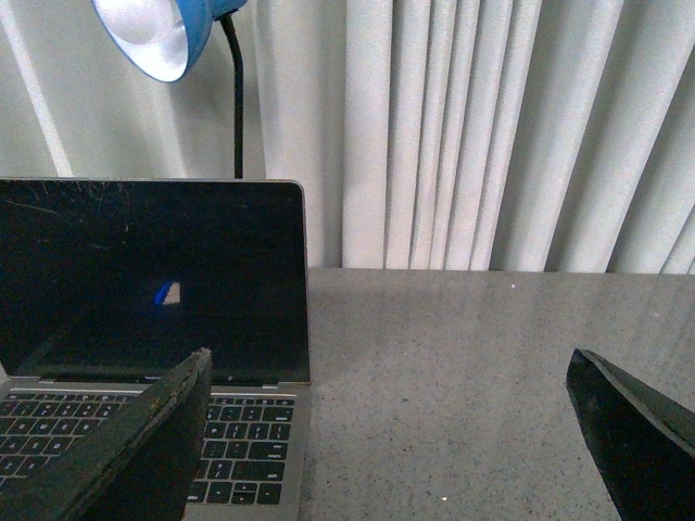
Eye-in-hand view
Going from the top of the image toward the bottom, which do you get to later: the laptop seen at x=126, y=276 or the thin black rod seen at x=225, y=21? the laptop
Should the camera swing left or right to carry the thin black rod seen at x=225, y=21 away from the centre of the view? right
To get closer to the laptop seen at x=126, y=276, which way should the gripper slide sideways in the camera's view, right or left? left
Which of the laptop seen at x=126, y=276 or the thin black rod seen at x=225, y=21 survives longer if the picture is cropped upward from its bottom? the thin black rod
